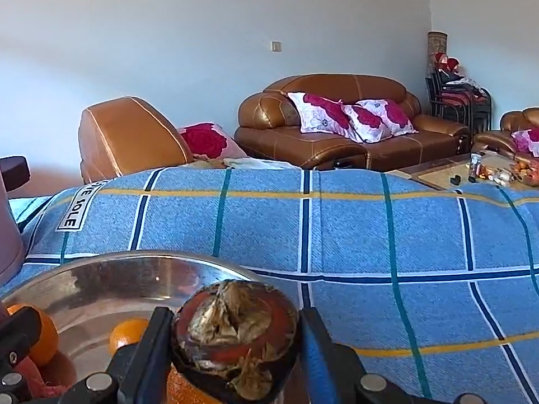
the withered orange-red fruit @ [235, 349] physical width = 0.042m.
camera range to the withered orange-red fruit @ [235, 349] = 0.097m.
